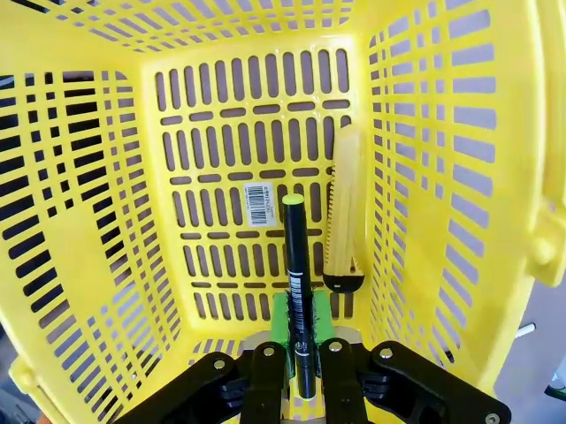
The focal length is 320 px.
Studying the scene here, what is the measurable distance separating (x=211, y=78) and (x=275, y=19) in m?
0.078

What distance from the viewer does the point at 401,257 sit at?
19.6 cm

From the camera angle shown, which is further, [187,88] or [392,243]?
[187,88]

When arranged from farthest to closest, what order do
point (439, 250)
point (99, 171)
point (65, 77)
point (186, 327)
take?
point (186, 327) > point (99, 171) > point (65, 77) > point (439, 250)

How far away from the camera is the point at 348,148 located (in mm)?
243

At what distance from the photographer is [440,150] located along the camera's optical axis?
13.0 cm

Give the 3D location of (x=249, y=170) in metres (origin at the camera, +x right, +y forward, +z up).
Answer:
(-0.027, 0.264, 0.037)

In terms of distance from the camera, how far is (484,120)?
0.308ft

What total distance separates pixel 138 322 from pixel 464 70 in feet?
0.927

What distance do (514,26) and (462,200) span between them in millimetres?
72

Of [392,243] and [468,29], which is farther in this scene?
[392,243]

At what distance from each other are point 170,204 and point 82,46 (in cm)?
16.1

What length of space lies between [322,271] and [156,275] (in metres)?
0.153

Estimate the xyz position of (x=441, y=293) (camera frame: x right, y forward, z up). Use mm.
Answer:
(78, 140, -38)

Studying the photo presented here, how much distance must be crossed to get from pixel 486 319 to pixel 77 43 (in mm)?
264

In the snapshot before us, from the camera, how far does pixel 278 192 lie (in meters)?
0.269

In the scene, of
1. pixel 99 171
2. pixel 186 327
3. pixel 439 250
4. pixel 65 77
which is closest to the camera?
pixel 439 250

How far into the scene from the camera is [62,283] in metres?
0.170

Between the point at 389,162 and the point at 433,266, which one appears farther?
the point at 389,162

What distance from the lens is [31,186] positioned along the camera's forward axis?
0.147 meters

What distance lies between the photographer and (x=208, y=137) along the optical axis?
25.9 cm

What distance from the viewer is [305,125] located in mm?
248

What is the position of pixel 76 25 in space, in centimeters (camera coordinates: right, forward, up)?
(-12.0, 13.6, 11.1)
